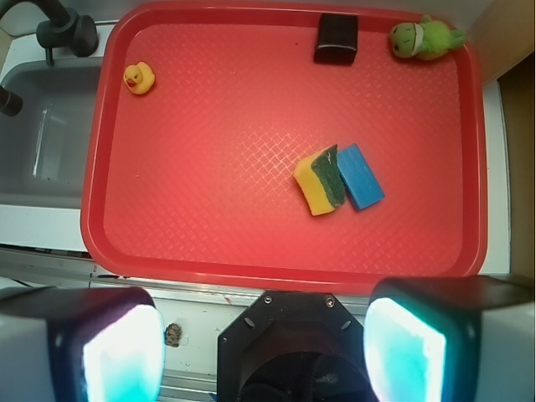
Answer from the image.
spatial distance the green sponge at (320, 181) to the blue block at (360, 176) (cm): 4.9
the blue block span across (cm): 3.0
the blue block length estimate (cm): 6.1
